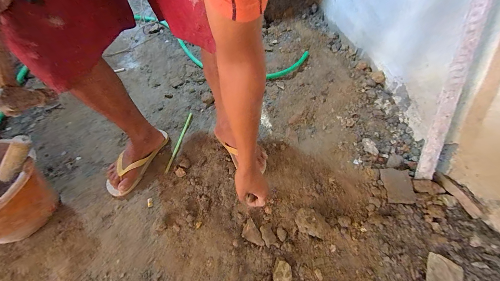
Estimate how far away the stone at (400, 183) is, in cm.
63.1
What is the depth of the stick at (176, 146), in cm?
76.5
